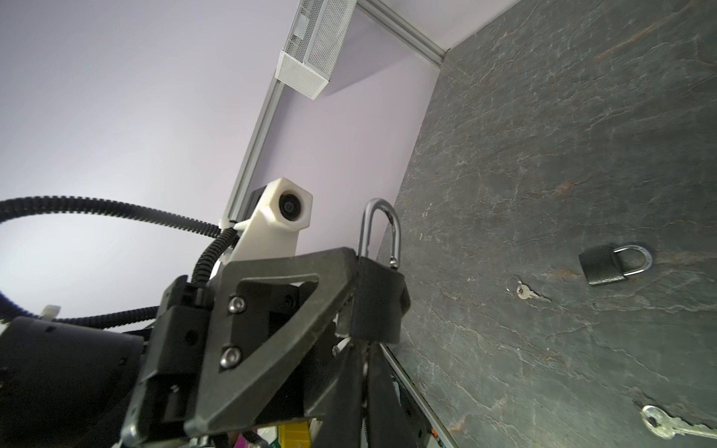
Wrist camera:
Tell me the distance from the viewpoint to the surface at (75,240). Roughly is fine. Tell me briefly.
The surface at (75,240) sits about 52 centimeters away.

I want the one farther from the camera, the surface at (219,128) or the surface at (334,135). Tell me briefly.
The surface at (334,135) is further.

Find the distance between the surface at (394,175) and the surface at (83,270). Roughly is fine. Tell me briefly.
Close to 75 centimeters.

